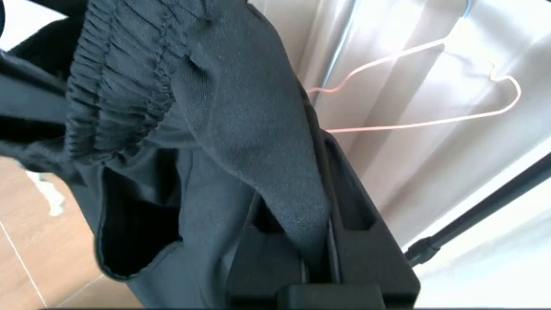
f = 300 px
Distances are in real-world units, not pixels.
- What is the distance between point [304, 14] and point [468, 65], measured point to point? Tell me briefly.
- Straight-line distance, point [304, 14] to point [468, 65]: 0.346 meters.
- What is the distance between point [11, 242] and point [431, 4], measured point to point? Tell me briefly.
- Straight-line distance, point [11, 242] to point [431, 4]: 1.434 meters.
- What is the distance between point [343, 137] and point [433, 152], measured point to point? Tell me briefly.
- Straight-line distance, point [343, 137] to point [433, 152]: 0.232 meters.
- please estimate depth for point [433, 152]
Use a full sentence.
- Point [433, 152] sits 0.658 meters from the camera.
